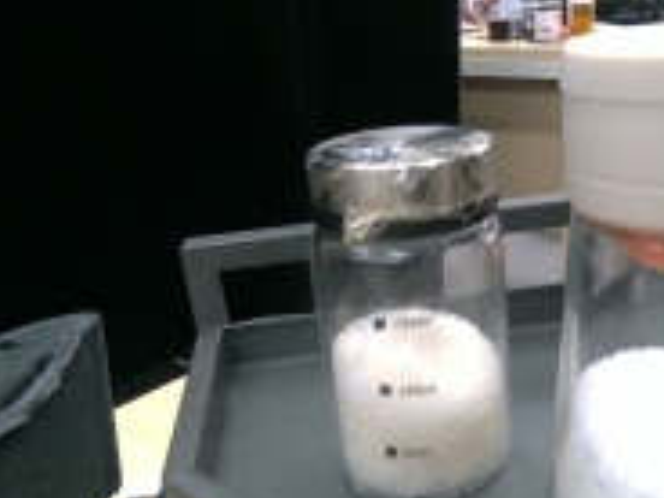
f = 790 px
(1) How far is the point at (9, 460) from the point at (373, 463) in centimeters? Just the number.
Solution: 17.1
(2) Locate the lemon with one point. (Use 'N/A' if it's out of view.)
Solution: N/A
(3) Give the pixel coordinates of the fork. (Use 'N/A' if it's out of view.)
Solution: N/A
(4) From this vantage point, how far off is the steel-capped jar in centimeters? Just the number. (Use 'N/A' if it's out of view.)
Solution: 22.3
